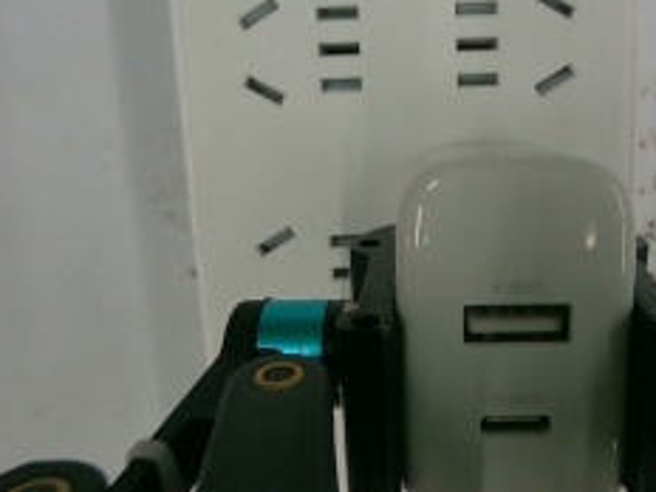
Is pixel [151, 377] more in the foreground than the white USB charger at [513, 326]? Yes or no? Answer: No.
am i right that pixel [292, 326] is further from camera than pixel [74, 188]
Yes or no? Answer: No.
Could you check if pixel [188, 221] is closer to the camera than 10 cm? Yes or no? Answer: No.
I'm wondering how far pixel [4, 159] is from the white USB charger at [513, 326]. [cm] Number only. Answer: 13.2
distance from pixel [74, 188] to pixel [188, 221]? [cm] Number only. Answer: 2.8
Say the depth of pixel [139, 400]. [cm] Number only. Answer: 16.7
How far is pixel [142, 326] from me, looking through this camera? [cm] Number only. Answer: 16.3
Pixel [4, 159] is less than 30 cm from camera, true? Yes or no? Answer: Yes.
